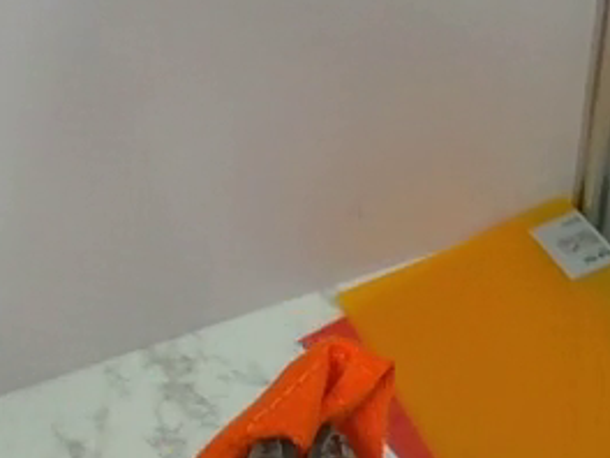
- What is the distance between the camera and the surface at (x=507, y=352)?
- ~72.8 centimetres
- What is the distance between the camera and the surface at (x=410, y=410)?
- ~70.3 centimetres
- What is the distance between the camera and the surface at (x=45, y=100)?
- ~61.6 centimetres
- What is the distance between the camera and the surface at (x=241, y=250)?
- ~76.2 centimetres
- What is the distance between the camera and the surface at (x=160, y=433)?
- ~74.0 centimetres
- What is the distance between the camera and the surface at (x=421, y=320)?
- ~76.5 centimetres
